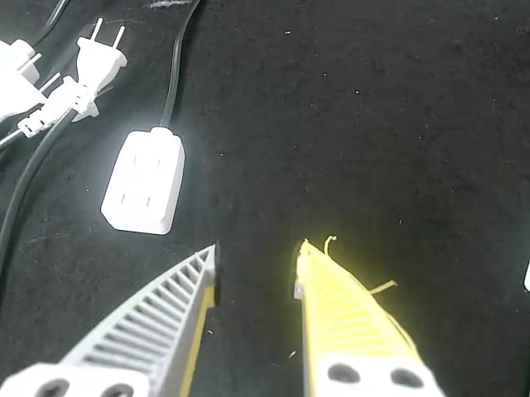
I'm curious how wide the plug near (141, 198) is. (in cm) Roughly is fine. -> 3 centimetres
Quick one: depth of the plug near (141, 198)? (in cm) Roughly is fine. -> 17 centimetres
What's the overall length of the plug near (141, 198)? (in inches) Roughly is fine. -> 2 inches
